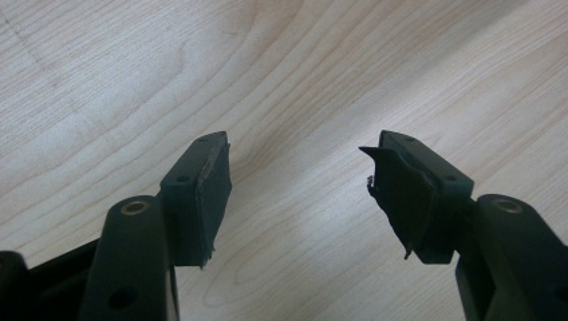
### camera to point (464, 141) longer than camera to point (462, 210)?
[A] No
[B] Yes
B

### camera to point (478, 163) longer than camera to point (75, 191)?
[A] No
[B] Yes
B

### Compute the depth of point (555, 163) in camera coordinates.
[A] 193 mm
[B] 324 mm
A

### Range to point (352, 79)?
[A] 308 mm
[B] 178 mm
[C] 103 mm
B

### If I'm looking through this camera, how far away is point (257, 153)?
[A] 57 mm
[B] 172 mm
[C] 99 mm
[D] 298 mm
B

### If you stretched a string from point (352, 79) straight to point (257, 153), how long would it be?
[A] 74 mm
[B] 39 mm
[C] 139 mm
A

### Not the pixel distance, the real one: how far is point (75, 191) from point (462, 210)?
[A] 94 mm
[B] 184 mm
[C] 25 mm
[D] 48 mm
B

